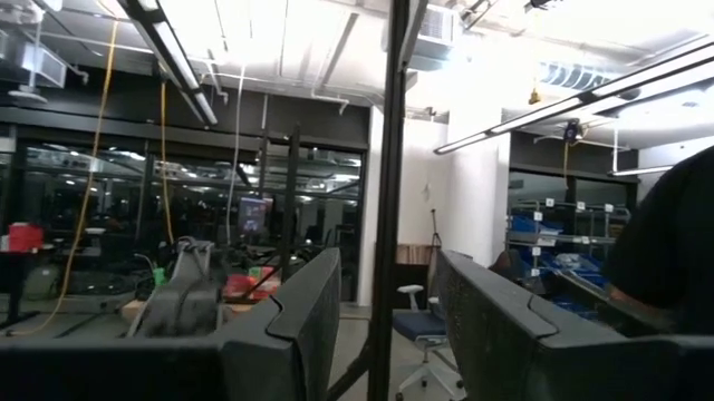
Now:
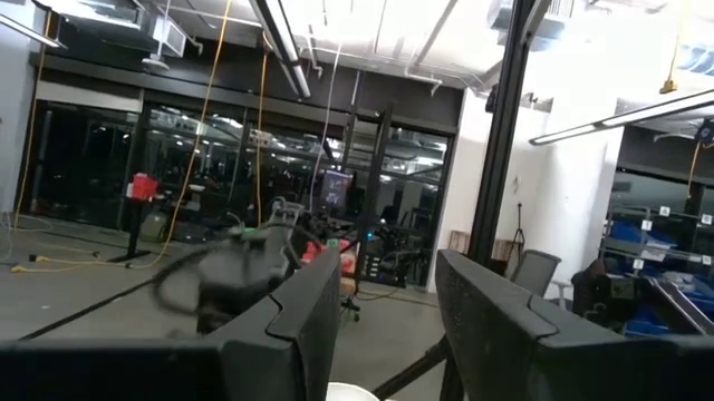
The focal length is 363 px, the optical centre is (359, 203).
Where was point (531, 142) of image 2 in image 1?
[435, 151]
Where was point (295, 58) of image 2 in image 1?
[195, 85]
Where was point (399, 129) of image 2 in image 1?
[314, 149]
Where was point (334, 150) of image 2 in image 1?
[250, 176]
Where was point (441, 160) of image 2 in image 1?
[357, 176]
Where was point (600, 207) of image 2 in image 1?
[501, 205]
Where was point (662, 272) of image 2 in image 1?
[555, 255]
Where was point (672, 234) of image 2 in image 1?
[558, 221]
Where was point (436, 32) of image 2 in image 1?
[338, 55]
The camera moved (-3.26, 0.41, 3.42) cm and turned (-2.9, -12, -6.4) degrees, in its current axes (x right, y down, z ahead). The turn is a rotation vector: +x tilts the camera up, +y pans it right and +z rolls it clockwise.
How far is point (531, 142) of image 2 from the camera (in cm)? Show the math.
Match in image 1: (435, 151)
Lens distortion: small
With the camera's turn undone = (435, 151) rotated by (2.9, 12, 6.4) degrees = (527, 142)
Disparity in x = 527 − 531 = -4 px, too small to triangulate
Depth by eye ≈ 450.0 cm
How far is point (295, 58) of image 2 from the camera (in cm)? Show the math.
Match in image 1: (195, 85)
Lens distortion: small
With the camera's turn undone = (195, 85) rotated by (2.9, 12, 6.4) degrees = (292, 60)
Disparity in x = 292 − 295 = -3 px, too small to triangulate
Depth by eye ≈ 307.6 cm
